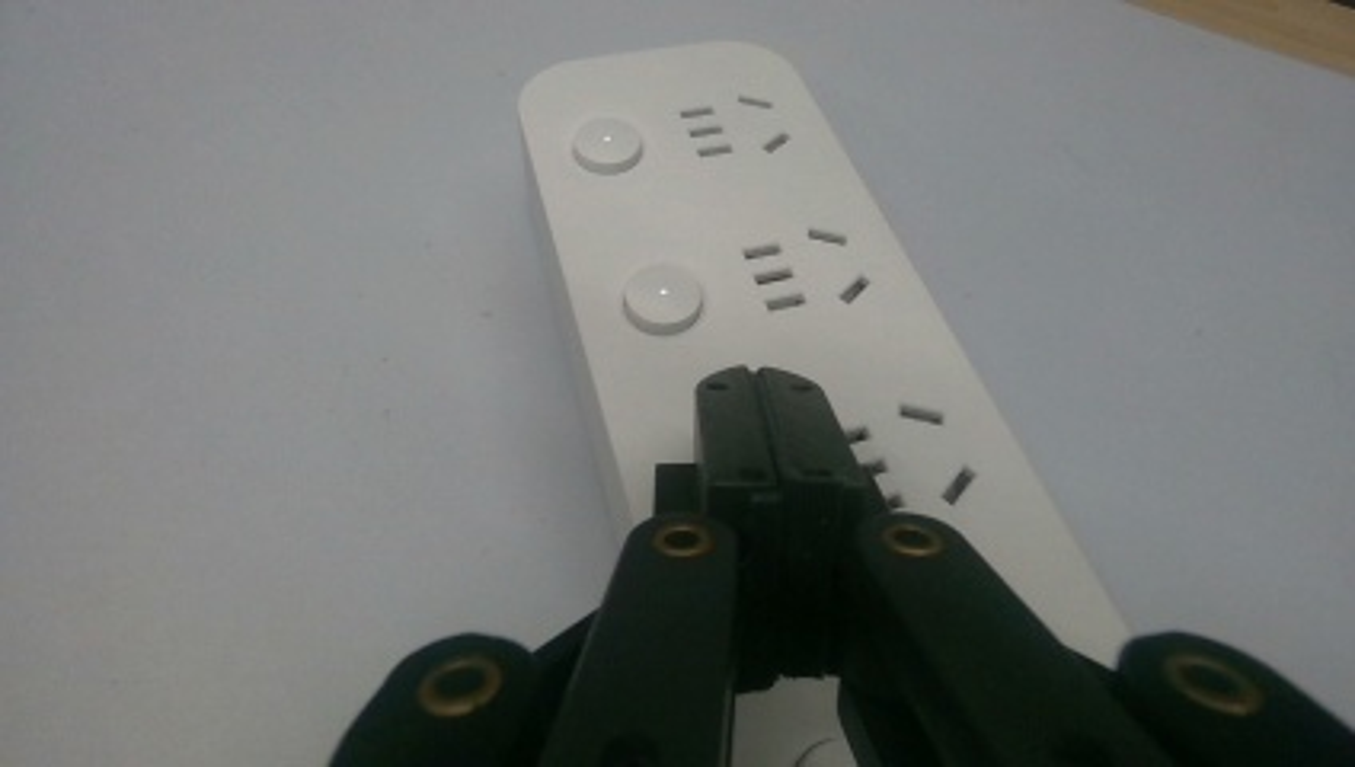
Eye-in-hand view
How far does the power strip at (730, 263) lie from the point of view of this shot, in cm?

13 centimetres

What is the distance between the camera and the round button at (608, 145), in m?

0.15 metres

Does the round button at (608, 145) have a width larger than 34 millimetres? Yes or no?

No

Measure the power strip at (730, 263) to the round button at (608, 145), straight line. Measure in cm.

4 centimetres

